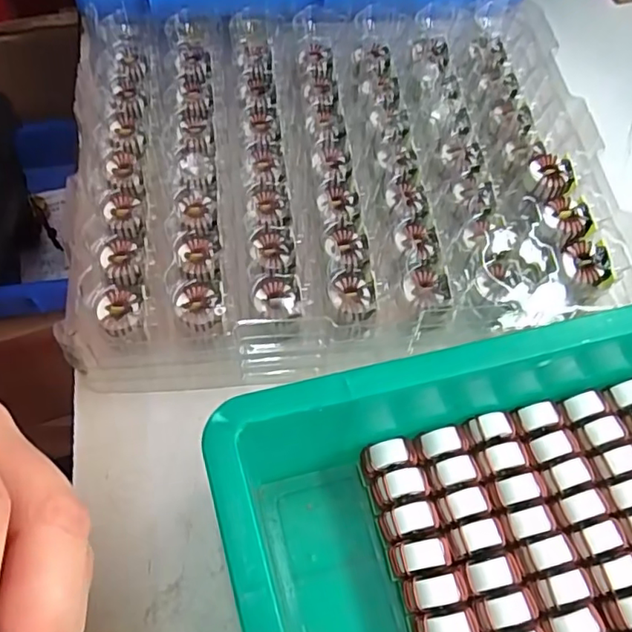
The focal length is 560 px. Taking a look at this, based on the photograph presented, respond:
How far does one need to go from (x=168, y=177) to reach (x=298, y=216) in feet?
0.263

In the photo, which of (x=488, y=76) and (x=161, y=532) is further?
(x=488, y=76)

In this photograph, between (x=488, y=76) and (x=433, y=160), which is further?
(x=488, y=76)

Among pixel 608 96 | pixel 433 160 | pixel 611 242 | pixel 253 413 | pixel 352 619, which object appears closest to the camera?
pixel 253 413

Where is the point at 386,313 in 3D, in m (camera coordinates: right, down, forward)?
(0.037, -0.001, 0.299)

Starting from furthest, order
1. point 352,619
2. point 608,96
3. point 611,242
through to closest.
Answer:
1. point 608,96
2. point 611,242
3. point 352,619

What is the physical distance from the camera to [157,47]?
1.271ft

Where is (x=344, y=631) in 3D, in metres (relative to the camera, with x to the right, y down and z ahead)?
(0.013, 0.142, 0.243)

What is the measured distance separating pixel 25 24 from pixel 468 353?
61.8 centimetres

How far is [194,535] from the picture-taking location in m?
0.263

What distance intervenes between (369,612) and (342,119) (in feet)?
0.938

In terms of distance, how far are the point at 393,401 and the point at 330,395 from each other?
1.13 inches

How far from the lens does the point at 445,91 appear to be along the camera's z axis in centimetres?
39.2

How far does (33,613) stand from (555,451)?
1.051 ft

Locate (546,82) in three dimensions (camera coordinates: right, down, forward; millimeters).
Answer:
(149, -149, 379)

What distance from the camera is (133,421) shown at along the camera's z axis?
29.1cm

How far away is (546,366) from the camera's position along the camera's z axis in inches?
9.61

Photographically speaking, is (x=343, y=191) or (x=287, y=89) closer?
(x=343, y=191)

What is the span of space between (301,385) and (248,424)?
0.026 metres

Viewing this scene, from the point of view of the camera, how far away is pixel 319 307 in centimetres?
29.5

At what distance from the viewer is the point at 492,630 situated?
0.738 ft

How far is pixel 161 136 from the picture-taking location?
35.0cm

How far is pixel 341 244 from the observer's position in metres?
0.319
